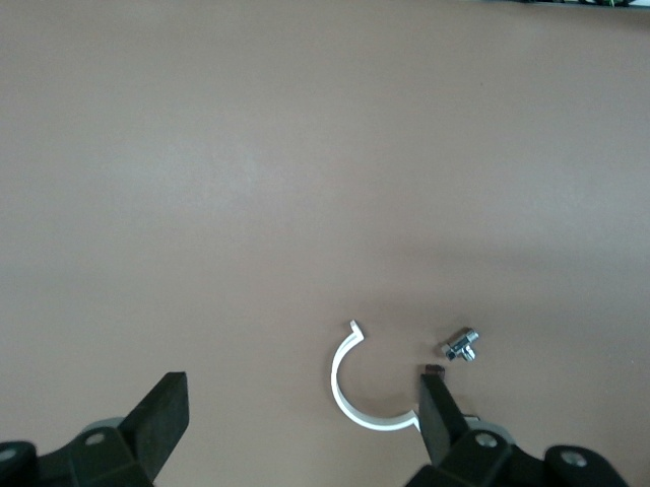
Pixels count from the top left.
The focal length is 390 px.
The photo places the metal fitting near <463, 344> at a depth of 59.5 centimetres.
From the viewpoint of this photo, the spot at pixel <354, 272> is 61.1 centimetres away.
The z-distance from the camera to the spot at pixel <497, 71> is 57.4 centimetres.
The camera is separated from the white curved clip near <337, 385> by 61.6 centimetres.
